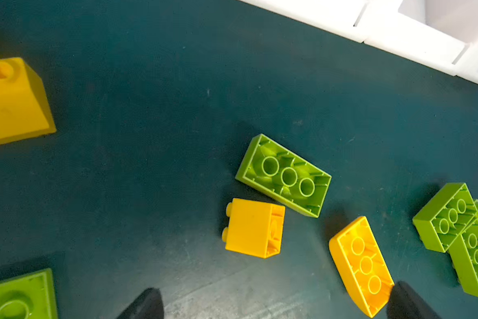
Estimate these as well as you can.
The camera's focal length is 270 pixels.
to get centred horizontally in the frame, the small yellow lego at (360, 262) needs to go left.
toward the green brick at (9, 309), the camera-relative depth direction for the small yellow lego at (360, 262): closer
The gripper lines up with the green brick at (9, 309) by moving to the left.
